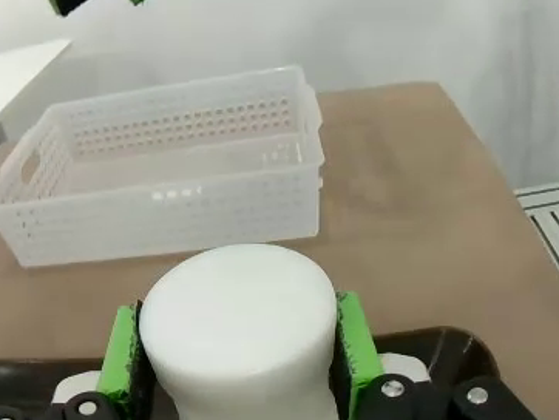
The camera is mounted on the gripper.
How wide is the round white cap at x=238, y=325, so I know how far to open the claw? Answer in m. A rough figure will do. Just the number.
0.05
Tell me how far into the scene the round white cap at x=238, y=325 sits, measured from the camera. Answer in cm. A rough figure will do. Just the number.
13
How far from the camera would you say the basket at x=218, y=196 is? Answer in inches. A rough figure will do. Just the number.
17
